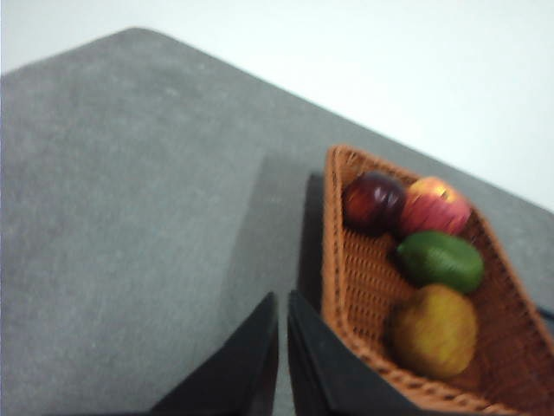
1. At what distance from the camera does the point at (486,94) appear (inches)?
Roughly 27.4in
2. How far away does the red fruit @ (435,206) sit from the point where this was shot (inches)?
Roughly 15.3in
3. Depth of the wicker basket @ (358,286) from the viewer (inches)?
Roughly 13.5in
